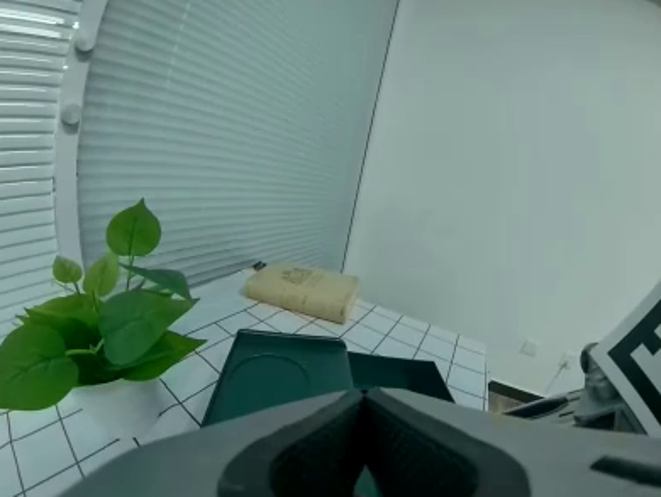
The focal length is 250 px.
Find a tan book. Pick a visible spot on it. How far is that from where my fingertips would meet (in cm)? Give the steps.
Where the fingertips would meet: pixel (374, 384), depth ≈ 11.0 cm
Tan book: pixel (300, 287), depth ≈ 52.0 cm
Forward = object depth - fingertip depth = 52.0 - 11.0 = 41.0 cm
Right of the fingertips ≈ -12.3 cm
Down from the fingertips ≈ -1.1 cm
Straight-line distance = sqrt(forward^2 + right^2 + down^2) = sqrt(41.0^2 + (-12.3)^2 + (-1.1)^2) = 42.8 cm
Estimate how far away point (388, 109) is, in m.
1.071
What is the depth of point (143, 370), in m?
0.166
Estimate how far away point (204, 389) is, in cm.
28.4
